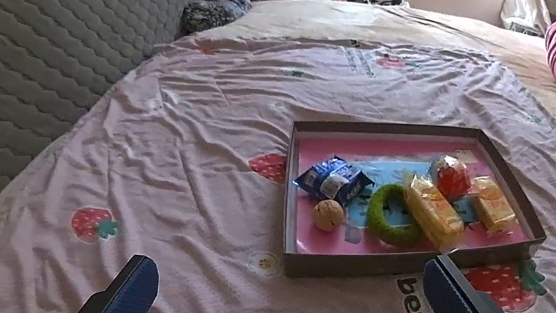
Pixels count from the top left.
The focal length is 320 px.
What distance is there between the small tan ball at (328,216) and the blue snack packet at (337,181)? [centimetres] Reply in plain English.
The small tan ball at (328,216) and the blue snack packet at (337,181) sit about 5.3 centimetres from each other.
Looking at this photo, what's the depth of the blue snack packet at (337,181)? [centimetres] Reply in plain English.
The z-distance from the camera to the blue snack packet at (337,181) is 36.3 centimetres.
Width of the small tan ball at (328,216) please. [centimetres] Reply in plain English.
The small tan ball at (328,216) has a width of 3.3 centimetres.
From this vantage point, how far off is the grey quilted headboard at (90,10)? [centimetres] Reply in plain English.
As far as I can tell, the grey quilted headboard at (90,10) is 59.9 centimetres from the camera.
